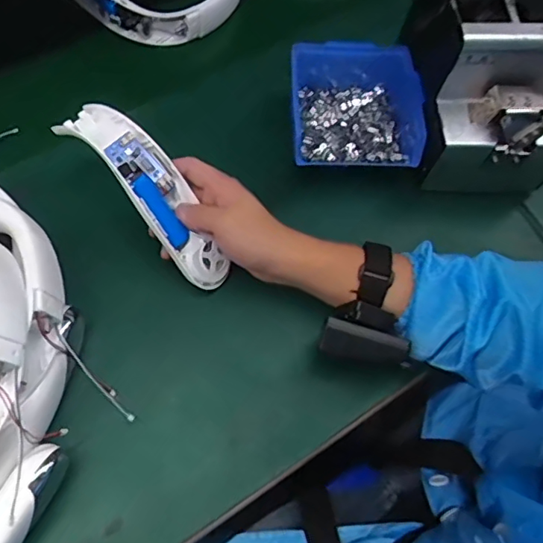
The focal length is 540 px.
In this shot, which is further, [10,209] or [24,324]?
[10,209]

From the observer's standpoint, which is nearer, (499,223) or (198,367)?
(198,367)

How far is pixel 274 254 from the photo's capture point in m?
0.454

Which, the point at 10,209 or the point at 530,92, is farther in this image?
the point at 530,92

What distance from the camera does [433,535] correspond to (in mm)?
460

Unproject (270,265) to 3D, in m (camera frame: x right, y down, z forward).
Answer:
(-0.002, -0.005, 0.462)

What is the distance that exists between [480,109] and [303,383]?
0.302 m

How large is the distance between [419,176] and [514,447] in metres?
0.275

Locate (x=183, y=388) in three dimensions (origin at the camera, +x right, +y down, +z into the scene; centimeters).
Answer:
(-7.8, 10.2, 47.1)

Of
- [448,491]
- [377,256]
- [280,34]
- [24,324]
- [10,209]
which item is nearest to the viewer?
[24,324]

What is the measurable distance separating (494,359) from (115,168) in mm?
346

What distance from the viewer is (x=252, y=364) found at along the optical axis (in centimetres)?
48.5

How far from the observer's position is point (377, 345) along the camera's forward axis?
1.446ft

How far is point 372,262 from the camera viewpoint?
18.06 inches

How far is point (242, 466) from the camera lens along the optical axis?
45.9 cm

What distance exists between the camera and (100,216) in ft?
1.636

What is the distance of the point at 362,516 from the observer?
56.9 centimetres

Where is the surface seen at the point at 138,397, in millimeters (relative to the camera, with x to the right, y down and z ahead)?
(-115, 108, 459)

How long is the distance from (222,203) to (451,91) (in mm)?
236

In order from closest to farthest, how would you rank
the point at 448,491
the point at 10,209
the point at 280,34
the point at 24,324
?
the point at 24,324, the point at 10,209, the point at 448,491, the point at 280,34

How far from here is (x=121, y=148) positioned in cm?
45.0

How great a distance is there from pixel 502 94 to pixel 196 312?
34.1 centimetres

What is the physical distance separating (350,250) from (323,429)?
15.4 cm
